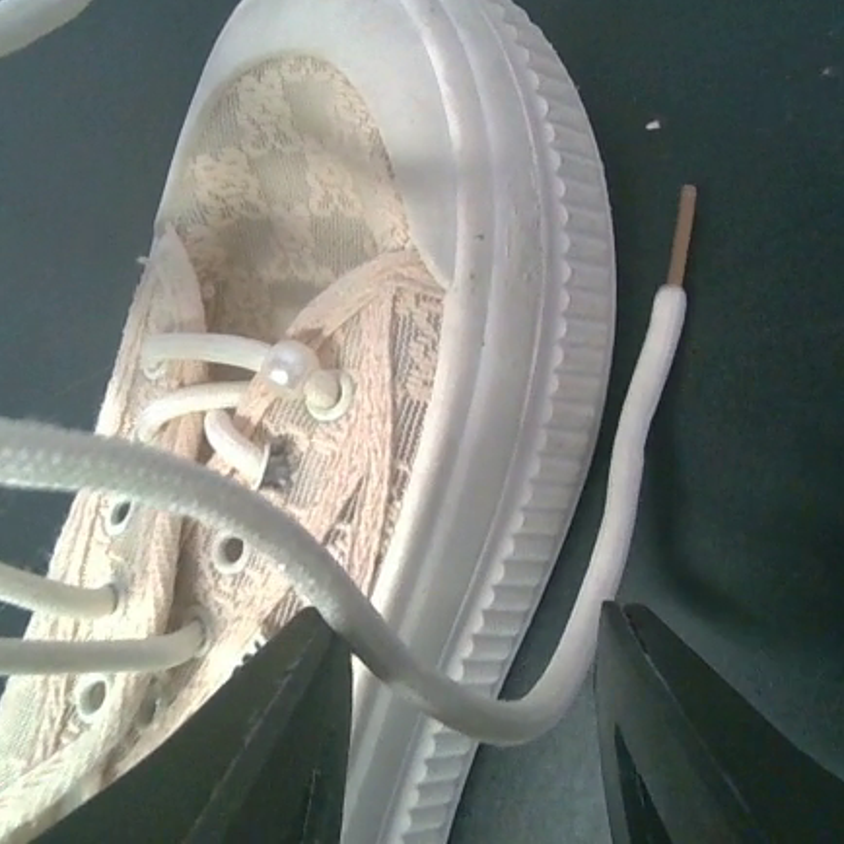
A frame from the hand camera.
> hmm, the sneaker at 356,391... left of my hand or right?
Left
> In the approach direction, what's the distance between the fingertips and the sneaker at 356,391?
Roughly 4.0cm
